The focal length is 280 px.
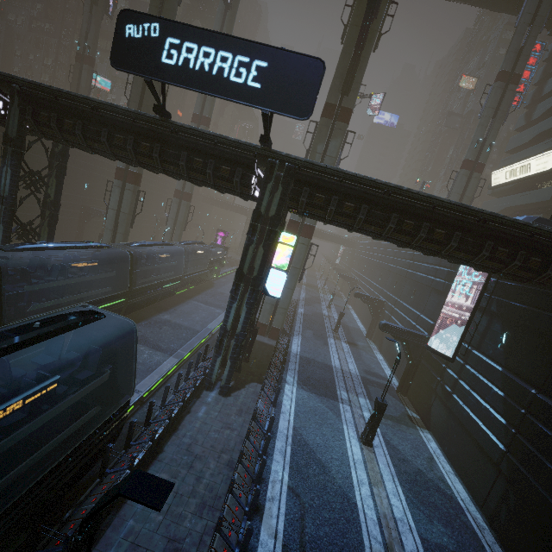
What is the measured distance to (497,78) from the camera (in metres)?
28.6

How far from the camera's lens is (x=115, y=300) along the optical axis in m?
18.1

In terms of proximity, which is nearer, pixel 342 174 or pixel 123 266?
pixel 342 174

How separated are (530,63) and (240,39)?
48800mm

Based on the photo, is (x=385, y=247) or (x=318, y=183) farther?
(x=385, y=247)

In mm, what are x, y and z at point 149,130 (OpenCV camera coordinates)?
(-5726, -6586, 12508)

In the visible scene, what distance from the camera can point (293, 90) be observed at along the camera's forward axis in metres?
9.56

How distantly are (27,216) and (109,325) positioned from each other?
29.2 m

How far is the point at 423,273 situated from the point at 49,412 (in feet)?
87.4

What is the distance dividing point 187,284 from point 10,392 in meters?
22.9

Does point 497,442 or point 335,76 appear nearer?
point 497,442

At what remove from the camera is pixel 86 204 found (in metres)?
35.6

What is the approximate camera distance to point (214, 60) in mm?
9750

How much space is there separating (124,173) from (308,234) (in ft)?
53.9

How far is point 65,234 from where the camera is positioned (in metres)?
34.2

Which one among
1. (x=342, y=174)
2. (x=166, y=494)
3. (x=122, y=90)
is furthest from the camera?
(x=122, y=90)

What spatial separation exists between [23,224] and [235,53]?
586 inches

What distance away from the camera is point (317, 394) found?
17438 millimetres

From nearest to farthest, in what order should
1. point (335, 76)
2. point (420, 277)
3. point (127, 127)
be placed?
point (127, 127), point (335, 76), point (420, 277)

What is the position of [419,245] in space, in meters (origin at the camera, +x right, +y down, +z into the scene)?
(6.50, -1.38, 12.48)

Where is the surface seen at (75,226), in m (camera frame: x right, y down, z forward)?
(-25.54, -6.32, 35.16)

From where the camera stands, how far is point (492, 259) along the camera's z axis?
1192 cm

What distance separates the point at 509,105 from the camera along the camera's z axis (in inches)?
1128
